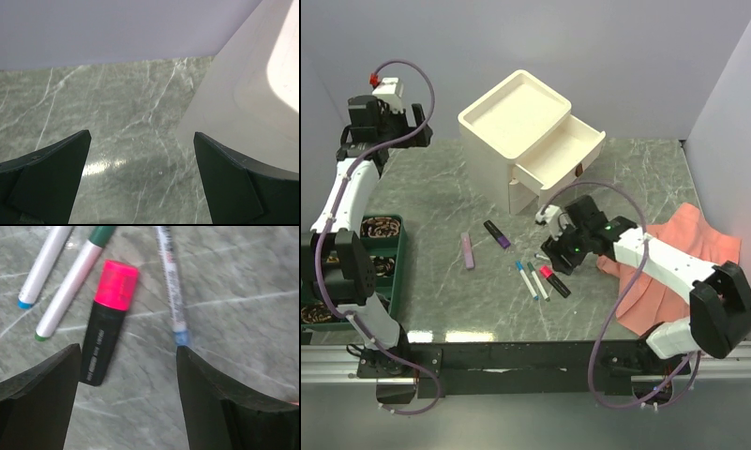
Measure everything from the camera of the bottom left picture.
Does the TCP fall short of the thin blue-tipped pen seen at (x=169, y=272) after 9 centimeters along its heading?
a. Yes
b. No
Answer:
b. No
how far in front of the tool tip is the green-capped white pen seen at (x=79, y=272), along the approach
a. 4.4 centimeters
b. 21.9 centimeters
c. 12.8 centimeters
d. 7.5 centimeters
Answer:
d. 7.5 centimeters
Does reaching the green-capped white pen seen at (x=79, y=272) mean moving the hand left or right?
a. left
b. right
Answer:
a. left
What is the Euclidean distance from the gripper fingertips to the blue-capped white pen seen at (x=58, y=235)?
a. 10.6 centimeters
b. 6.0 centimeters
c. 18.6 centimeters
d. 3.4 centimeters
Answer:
a. 10.6 centimeters
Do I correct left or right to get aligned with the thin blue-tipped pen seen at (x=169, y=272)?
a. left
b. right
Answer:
b. right
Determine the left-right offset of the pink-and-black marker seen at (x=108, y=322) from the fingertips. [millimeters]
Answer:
Left by 16 millimeters.
